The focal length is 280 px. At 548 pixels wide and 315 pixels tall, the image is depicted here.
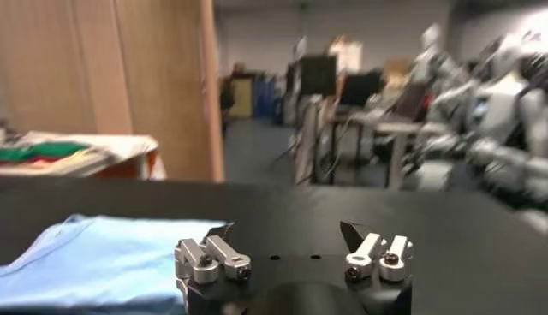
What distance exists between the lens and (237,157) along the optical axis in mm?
3070

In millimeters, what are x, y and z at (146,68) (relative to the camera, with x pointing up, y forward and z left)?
(606, 1820, 837)

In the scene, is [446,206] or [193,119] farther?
[193,119]

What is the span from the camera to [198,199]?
52.0 centimetres

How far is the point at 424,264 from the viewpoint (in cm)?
33.7

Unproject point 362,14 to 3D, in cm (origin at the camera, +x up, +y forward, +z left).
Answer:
(253.3, 481.5, -149.7)

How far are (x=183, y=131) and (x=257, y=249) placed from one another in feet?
5.91

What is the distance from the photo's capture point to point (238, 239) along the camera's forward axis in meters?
0.40

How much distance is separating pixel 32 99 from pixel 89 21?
0.70 m

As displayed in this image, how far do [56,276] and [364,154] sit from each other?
283.8cm

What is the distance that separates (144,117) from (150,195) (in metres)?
1.56

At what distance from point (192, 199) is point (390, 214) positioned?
345 millimetres

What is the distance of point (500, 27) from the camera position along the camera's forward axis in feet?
13.81

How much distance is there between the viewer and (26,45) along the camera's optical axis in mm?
1889

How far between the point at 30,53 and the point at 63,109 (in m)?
0.40

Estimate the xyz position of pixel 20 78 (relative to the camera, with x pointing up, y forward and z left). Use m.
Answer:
(0.580, 1.933, 1.770)

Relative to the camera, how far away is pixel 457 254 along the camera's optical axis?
35.0 centimetres

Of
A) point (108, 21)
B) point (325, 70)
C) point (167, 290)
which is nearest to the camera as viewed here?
point (167, 290)

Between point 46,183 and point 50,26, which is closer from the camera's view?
point 46,183

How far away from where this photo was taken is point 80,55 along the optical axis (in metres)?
2.01

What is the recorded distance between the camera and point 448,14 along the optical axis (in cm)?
445.0

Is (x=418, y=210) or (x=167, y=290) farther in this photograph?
(x=418, y=210)

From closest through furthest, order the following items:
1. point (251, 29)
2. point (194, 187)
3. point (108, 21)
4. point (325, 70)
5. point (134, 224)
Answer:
point (134, 224) < point (194, 187) < point (108, 21) < point (325, 70) < point (251, 29)
